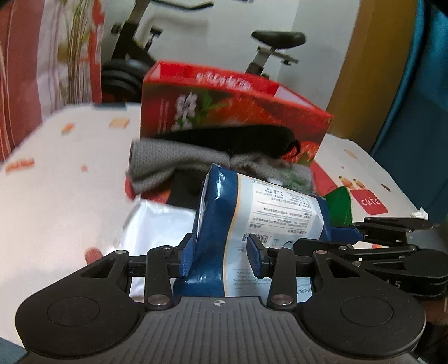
Need depth of the blue pouch near column 252, row 223 from the camera. I need it in mm. 149
how far apart the grey knit near column 157, row 162 and pixel column 163, row 248
I need it in mm. 144
Report the point-to-point distance between the red box near column 224, row 111 and the blue pouch near column 252, row 223. I need it in mm. 179
Pixel column 53, row 102 is it farther from camera than the grey knit near column 157, row 162? Yes.
How far apart are pixel column 113, row 134 and pixel column 273, row 76 in real space, point to point (mm)? 1079
Is the red box near column 224, row 111 less than 200 mm out from the lens? No.
Which has the lower depth value, pixel column 161, row 34 or pixel column 273, row 76? pixel column 161, row 34
How much more remote from the camera is pixel column 140, row 152 than pixel column 307, row 240 (mm)? 57
